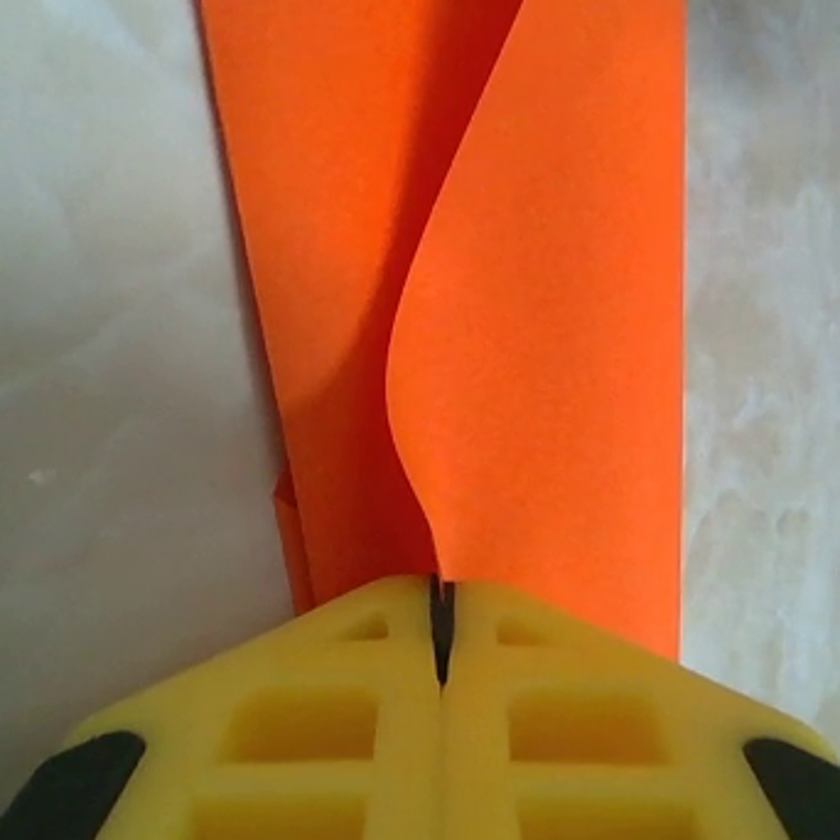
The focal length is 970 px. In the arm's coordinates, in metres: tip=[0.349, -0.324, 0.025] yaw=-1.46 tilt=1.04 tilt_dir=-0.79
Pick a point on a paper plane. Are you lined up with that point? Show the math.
Paper plane: at (526, 300)
Where the gripper would land if it went straight down: (362, 617)
Offset right in the image ≈ 0.010 m
Offset up in the image ≈ 0.033 m
Image right, in the arm's axes = (cos(yaw), sin(yaw)) = (cos(-1.46), sin(-1.46)) = (0.111, -0.994)
Image up, in the arm's axes = (-sin(yaw), cos(yaw)) = (0.994, 0.111)
Move = offset right · image right + offset up · image up = 0.010 · (0.111, -0.994) + 0.033 · (0.994, 0.111) = (0.034, -0.006) m
Goal = tip + move = (0.349, -0.324) + (0.034, -0.006) = (0.383, -0.330) m
Length of the move = √(0.034² + (-0.006)²) = 0.035 m
Lined up (within 0.02 m)? 0.035 ≥ 0.02, so no
